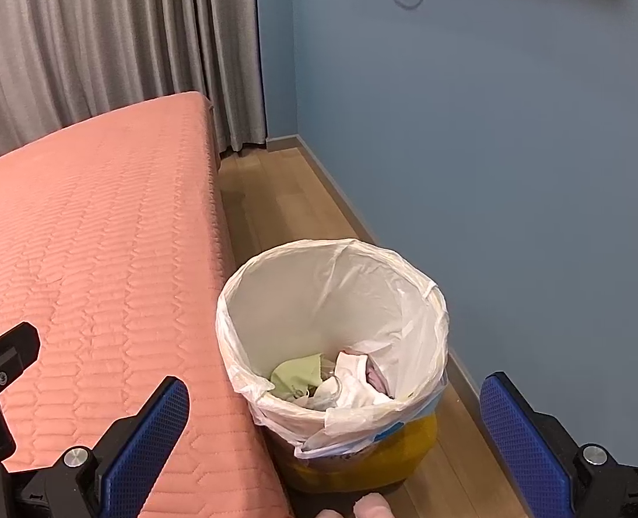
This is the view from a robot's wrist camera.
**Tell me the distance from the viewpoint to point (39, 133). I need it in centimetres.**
136.2 cm

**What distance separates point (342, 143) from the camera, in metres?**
1.293 m

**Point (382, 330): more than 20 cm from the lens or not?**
yes

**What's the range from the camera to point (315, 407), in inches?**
18.2 in

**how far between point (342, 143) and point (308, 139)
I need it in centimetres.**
46.0 cm

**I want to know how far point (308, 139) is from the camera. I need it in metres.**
1.704 m

